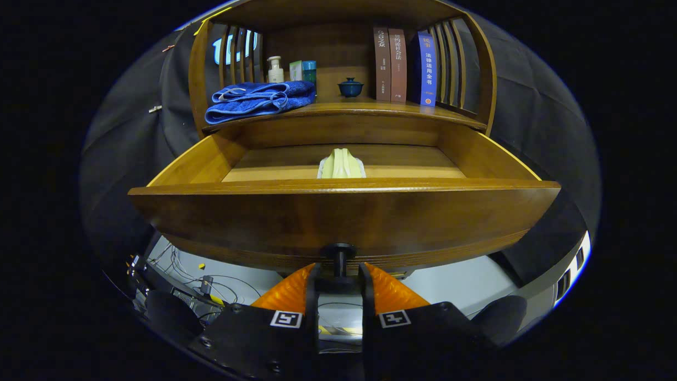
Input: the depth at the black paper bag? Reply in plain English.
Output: I don't see the black paper bag anywhere in the frame.
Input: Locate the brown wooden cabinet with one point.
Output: (338,210)
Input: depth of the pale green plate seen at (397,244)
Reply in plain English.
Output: I can't spot any pale green plate.
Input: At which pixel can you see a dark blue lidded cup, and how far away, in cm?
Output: (350,87), 39.6 cm
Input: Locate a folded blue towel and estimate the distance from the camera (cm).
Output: (257,100), 23.3 cm
